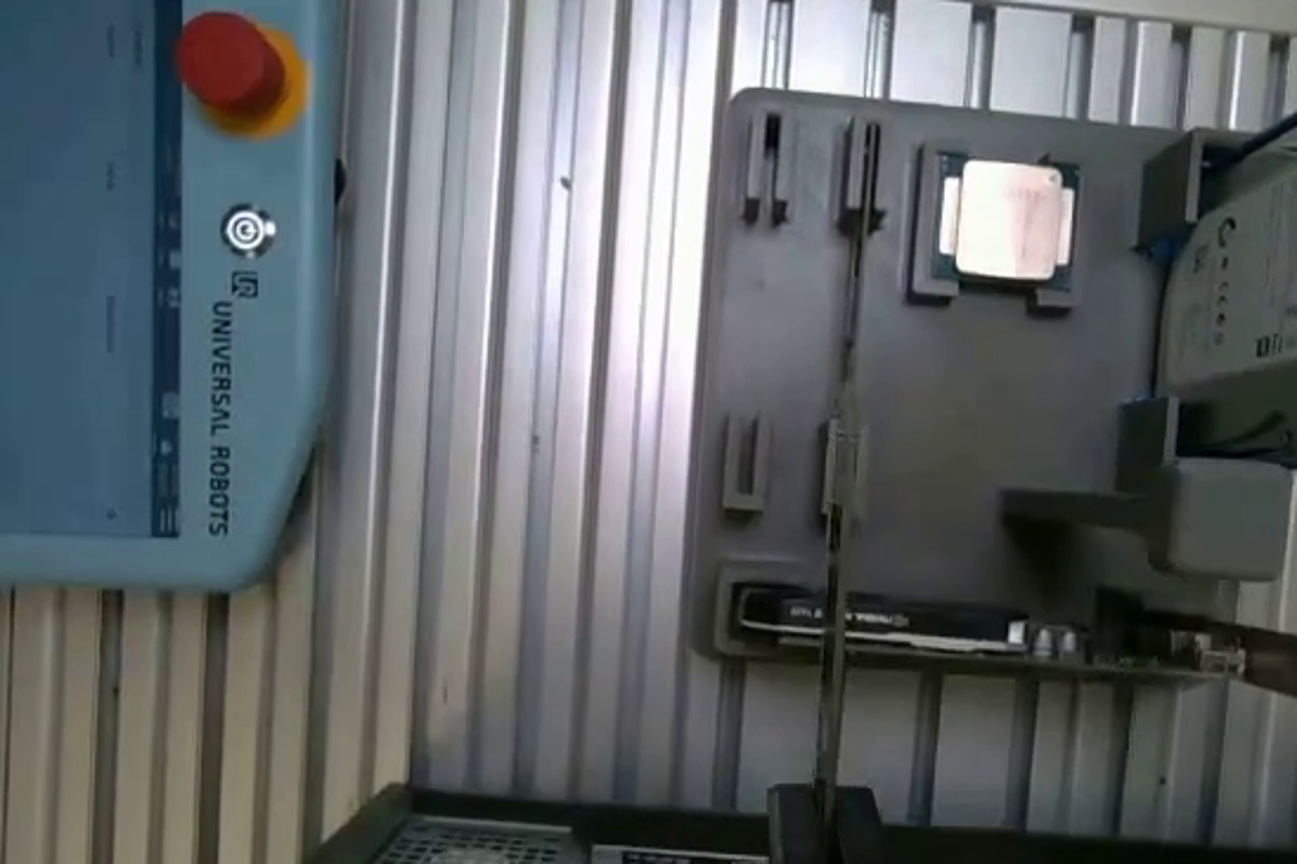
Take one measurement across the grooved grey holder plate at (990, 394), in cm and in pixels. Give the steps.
Real size ≈ 17.5 cm
Opposite edges: (700, 376), (1153, 341)
Apparent size = √((1153 − 700)² + (376 − 341)²) = 454 px
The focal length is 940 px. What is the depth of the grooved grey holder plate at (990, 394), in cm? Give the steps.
Distance from the camera = focal length × real size / apparent size = 940 × 17.5 / 454 = 36.2 cm
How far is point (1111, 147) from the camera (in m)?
0.354
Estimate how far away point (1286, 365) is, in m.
0.276
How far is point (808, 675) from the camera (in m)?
0.366
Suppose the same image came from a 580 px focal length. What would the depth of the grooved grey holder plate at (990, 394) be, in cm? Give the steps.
Distance from the camera = focal length × real size / apparent size = 580 × 17.5 / 454 = 22.4 cm
